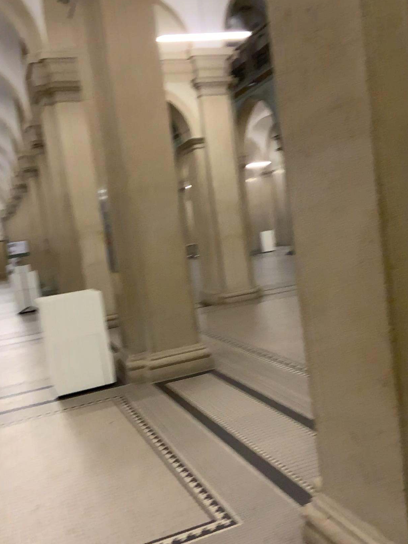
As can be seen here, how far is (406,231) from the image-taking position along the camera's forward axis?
1764 mm

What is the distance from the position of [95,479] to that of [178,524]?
86cm

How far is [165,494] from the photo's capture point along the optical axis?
3.06m

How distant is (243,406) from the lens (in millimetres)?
4373

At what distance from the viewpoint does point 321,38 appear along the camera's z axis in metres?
1.87

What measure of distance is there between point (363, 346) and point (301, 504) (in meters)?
1.32

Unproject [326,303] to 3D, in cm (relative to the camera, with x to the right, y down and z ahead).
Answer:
(47, 12, 207)

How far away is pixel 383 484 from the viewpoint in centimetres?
191

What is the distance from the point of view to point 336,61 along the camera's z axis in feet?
5.96

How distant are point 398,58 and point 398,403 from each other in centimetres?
114

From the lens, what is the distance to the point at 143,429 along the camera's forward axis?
4.13 m

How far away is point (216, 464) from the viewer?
3.36 metres

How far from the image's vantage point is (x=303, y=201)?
2.12 meters

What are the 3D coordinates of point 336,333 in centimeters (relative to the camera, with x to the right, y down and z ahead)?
(50, 24, 203)

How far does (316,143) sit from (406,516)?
136 centimetres

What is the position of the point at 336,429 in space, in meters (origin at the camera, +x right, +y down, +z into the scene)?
(0.53, 0.63, 2.13)
